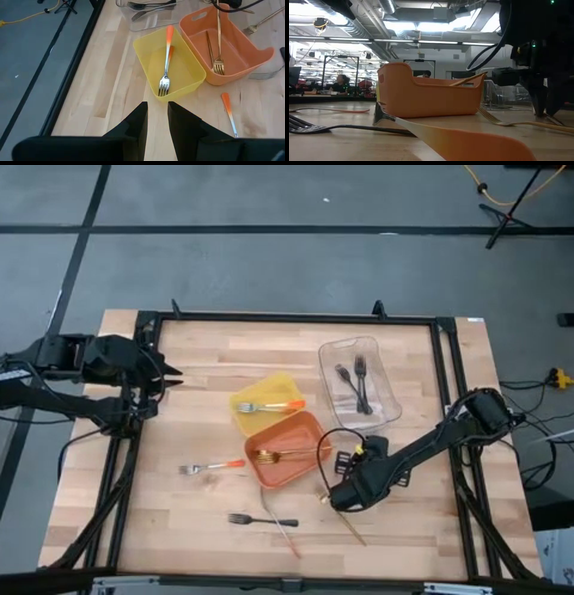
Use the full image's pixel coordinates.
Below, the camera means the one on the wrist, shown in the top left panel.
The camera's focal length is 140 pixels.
tcp to the orange-handled fork at (x=167, y=58) along the approach axis, how far
No need to be exact. Say it as you would aloud. -> eleven inches
In gripper-forward terms, how far away is the yellow tray at (x=151, y=58) from the tips? No need to be exact. Say it as you would aloud. -> fourteen inches
Quick check: fingertips to the orange tray at (x=240, y=58), along the approach axis, how far? No need to be exact. Say it as you would aloud. -> eleven inches
Give the lateral move that would center the gripper on the orange-handled fork at (x=167, y=58). No need to be exact. Say it as you would aloud. -> right two inches
Are you pointing at the yellow tray at (x=151, y=58) closely enough that the miss is under 0.7 inches? -> no
